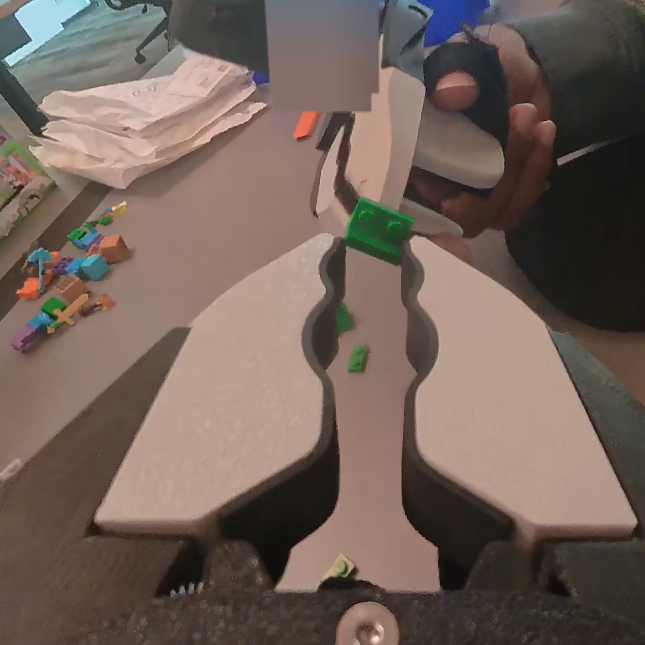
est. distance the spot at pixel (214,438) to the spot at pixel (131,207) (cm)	47.3
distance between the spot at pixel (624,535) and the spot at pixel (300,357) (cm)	5.2
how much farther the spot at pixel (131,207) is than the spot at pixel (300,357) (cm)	41.4
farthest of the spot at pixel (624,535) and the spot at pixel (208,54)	spot at pixel (208,54)
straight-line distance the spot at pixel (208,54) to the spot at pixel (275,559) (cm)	22.9
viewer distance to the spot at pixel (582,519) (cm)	6.3
